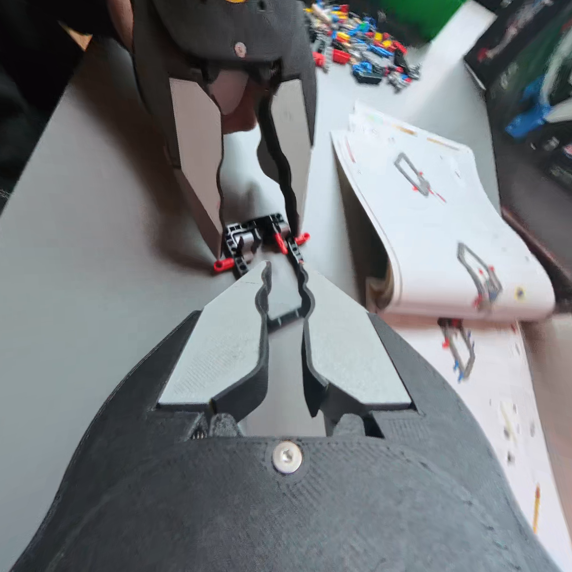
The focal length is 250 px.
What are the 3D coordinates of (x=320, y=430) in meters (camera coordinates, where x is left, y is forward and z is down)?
(-0.025, 0.179, 0.106)

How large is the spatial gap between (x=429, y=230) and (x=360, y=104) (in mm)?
188

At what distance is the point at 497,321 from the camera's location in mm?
262

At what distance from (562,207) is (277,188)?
31.5cm

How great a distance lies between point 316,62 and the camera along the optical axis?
0.293m

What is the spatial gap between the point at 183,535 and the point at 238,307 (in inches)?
2.60

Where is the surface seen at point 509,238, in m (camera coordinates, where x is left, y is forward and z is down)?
(-0.242, 0.267, -0.052)

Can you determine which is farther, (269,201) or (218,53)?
(269,201)

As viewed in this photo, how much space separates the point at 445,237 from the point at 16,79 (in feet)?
1.219

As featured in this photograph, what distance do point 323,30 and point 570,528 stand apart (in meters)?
0.590

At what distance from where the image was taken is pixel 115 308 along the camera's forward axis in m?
0.161

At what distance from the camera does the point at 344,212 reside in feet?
0.806

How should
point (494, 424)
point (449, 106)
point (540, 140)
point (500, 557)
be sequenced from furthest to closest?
point (449, 106), point (540, 140), point (494, 424), point (500, 557)

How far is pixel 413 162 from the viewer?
29.8cm

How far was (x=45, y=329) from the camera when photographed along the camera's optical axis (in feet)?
0.480

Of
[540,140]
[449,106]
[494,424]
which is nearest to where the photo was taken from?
[494,424]

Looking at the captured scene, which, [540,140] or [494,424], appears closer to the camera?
[494,424]

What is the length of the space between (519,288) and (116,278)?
335mm

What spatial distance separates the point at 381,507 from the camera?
0.043 m

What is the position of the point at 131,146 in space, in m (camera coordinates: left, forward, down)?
(0.123, 0.196, -0.111)

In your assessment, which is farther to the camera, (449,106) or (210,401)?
(449,106)

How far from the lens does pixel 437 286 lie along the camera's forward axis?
19.9 cm

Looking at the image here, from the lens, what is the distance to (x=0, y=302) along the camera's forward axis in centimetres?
14.3
